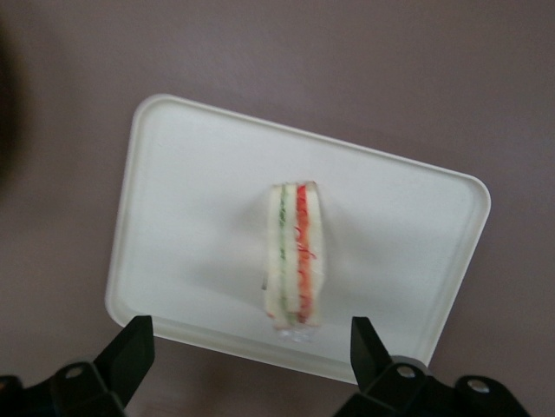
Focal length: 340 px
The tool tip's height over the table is 0.208 m.
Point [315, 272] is 0.035 m above the table.
